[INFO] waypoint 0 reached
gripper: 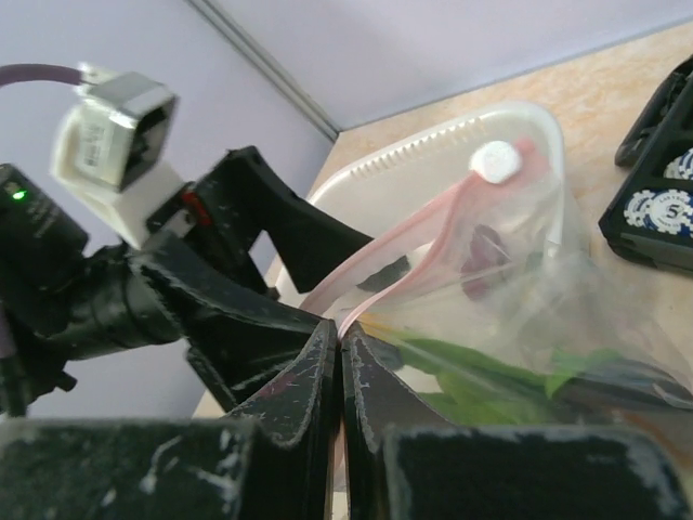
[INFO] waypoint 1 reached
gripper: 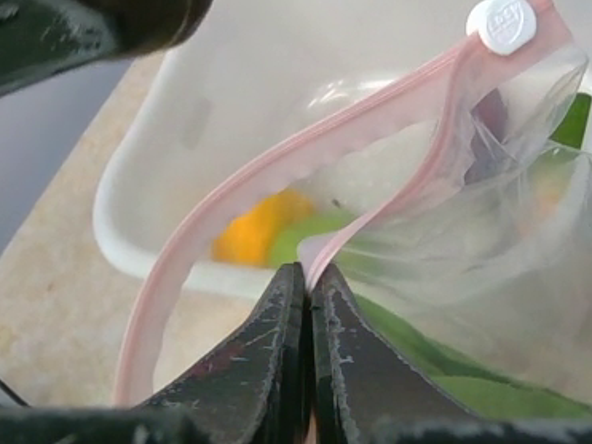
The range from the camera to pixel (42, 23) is 22.7 cm.
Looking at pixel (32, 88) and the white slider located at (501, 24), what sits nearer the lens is the white slider located at (501, 24).
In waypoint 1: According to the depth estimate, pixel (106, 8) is 22.6 cm from the camera.
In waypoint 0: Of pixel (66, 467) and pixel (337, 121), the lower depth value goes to pixel (66, 467).
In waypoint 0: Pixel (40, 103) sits 73.3 cm from the camera.
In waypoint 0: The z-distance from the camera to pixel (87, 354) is 27.3 cm.
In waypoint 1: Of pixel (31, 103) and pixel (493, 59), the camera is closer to pixel (493, 59).
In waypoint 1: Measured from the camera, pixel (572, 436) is 3.3 cm away.
